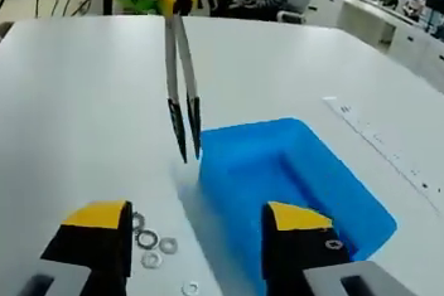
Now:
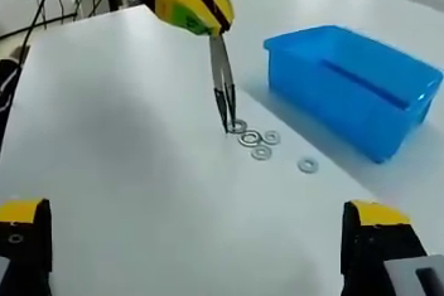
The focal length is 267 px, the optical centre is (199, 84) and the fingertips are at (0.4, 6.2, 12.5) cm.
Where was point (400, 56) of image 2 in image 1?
[357, 185]
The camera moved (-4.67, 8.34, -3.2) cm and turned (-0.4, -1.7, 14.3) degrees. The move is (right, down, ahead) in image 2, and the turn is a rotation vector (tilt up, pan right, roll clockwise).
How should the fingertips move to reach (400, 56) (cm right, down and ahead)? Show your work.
In image 1: (357, 185)
Lens distortion: too large to triangulate
Estimated depth ~ 22.5 cm
Right of the camera ~ 21.5 cm
Down from the camera ~ -3.1 cm
From the fingertips = (right, down, depth) - fingertips = (21.5, -3.1, 22.5) - (0.4, 6.2, 12.5) = (21.1, -9.3, 10.0) cm
Between the fingers? no
